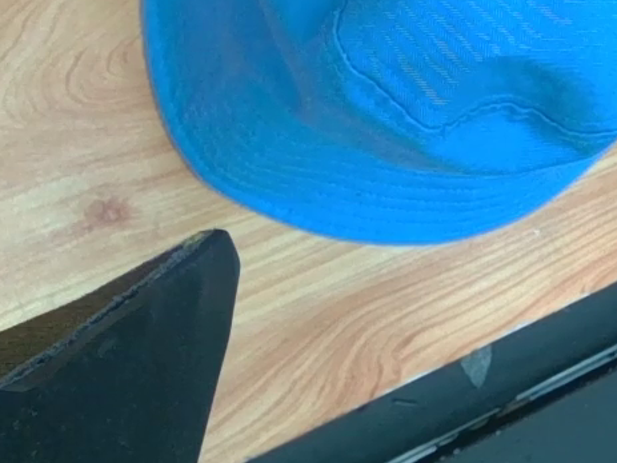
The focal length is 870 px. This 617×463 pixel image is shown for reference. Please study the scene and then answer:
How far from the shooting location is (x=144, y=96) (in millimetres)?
346

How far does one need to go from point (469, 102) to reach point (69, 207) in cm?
17.5

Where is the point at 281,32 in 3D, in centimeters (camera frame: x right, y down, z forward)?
(-0.7, -5.8, 25.3)

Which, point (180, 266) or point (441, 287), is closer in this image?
point (180, 266)

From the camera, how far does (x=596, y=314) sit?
0.393 m

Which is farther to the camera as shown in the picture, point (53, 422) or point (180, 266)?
point (180, 266)

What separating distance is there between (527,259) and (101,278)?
17.6 centimetres

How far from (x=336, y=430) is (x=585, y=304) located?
4.94 inches

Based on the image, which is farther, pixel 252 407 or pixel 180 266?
pixel 252 407

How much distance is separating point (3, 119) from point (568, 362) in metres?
0.259

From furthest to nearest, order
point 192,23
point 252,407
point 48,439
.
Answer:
1. point 252,407
2. point 192,23
3. point 48,439

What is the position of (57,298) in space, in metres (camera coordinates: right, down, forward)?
(-0.092, 0.024, 0.355)

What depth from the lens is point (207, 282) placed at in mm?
139

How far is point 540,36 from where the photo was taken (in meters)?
0.223

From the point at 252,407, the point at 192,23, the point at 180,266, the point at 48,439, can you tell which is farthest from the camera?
the point at 252,407

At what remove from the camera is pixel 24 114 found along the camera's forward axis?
0.341 metres

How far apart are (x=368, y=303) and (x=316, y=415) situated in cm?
5.1

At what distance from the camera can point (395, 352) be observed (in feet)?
1.243

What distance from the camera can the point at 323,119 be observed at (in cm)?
26.5

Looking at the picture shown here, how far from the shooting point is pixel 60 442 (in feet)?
0.319

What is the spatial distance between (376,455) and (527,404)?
7.2 cm

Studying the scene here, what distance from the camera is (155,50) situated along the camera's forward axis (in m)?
0.340

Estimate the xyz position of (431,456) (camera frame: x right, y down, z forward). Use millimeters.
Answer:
(56, 100, 393)
